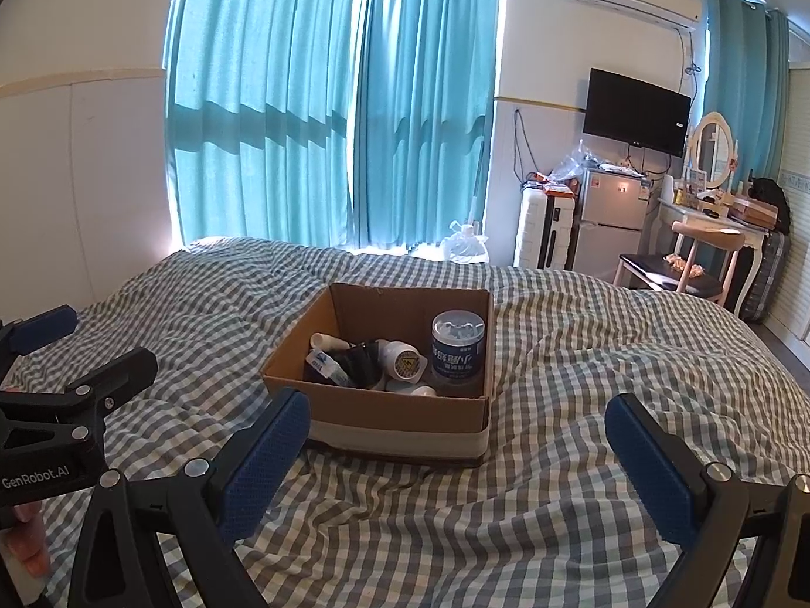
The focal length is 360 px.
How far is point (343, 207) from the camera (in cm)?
224.8
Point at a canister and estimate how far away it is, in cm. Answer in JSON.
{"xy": [457, 347], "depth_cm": 38.7}
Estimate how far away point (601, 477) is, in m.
0.256
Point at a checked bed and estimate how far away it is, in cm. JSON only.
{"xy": [577, 540], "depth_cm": 19.7}
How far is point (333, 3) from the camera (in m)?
1.398
